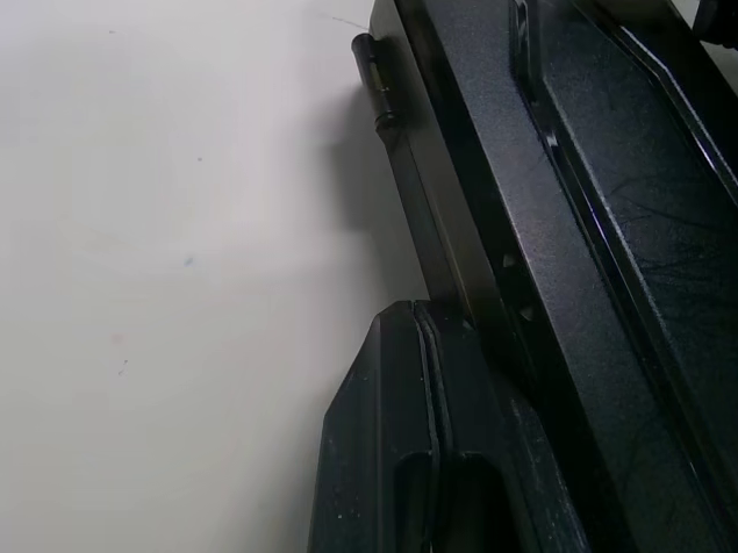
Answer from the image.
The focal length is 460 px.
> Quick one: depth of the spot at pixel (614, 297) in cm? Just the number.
7.1
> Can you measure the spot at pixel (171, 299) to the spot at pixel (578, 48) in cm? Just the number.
10.3
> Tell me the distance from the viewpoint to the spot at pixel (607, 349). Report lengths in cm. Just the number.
6.8
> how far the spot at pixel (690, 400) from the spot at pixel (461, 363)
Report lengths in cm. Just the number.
3.4
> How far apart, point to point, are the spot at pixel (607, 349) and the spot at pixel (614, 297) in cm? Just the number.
0.9
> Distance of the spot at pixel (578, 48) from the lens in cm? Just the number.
9.5
